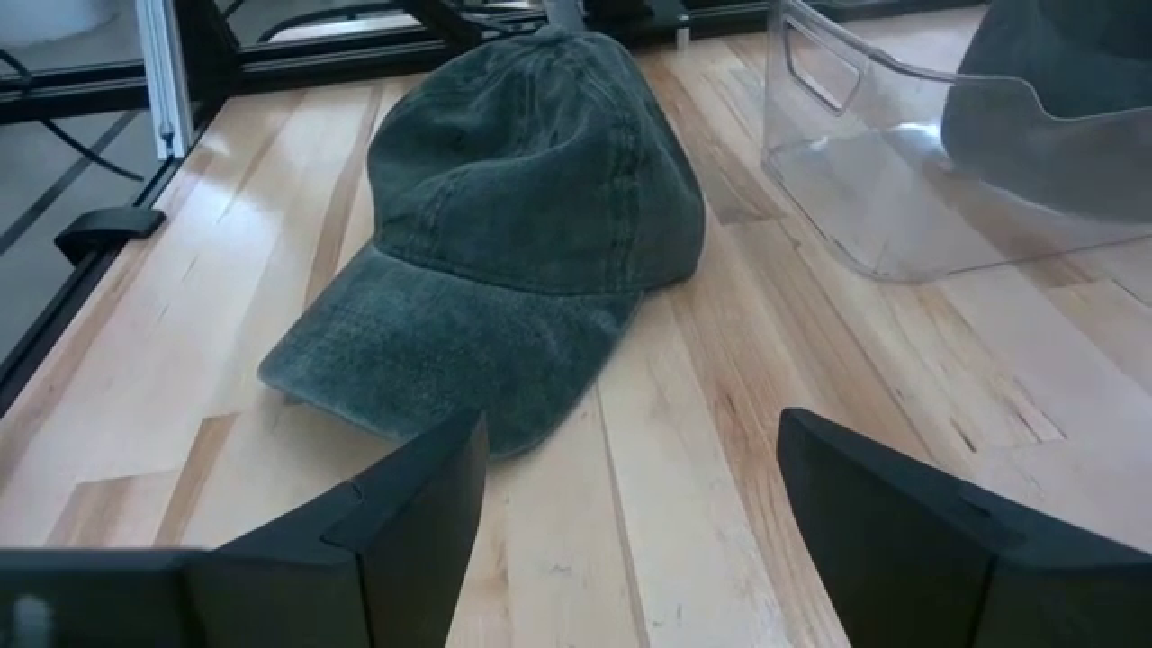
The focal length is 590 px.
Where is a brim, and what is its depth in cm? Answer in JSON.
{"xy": [418, 342], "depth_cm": 23.0}
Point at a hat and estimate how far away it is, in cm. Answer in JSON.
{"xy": [537, 198], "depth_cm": 25.0}
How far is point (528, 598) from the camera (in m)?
0.197
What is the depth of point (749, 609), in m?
0.189
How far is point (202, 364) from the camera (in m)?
0.285
